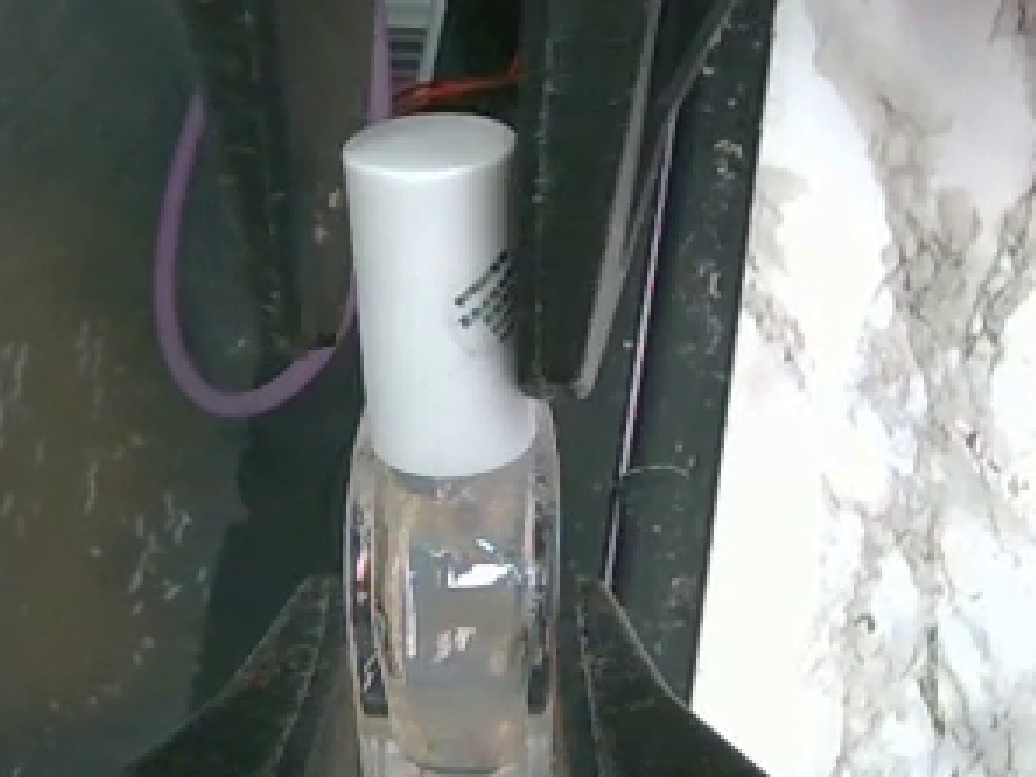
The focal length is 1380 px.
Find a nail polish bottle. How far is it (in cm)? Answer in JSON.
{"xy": [453, 488], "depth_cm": 12.9}
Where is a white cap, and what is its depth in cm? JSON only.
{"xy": [428, 173], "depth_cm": 11.4}
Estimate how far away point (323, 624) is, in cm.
12.7
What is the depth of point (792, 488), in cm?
41.7
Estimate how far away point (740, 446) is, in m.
0.42
